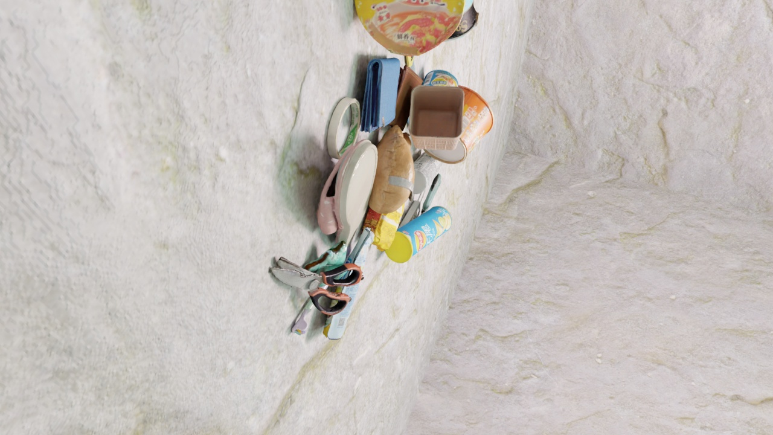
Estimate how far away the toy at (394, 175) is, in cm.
93.3
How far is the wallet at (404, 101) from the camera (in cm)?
96.0
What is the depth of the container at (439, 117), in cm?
98.0
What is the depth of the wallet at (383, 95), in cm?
83.1
